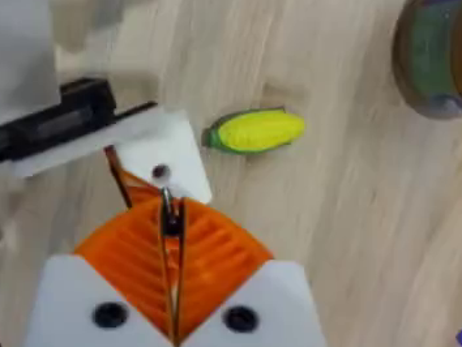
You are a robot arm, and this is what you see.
Does the vegetable surpass 6 centimeters in width?
1) Yes 2) No
Answer: 2
Okay, and how long is the vegetable?
1) 5 centimeters 2) 2 centimeters 3) 9 centimeters
Answer: 3
Please compare the bucket and the thin dark pin and say which is nearer to the camera.
1) the thin dark pin 2) the bucket
Answer: 1
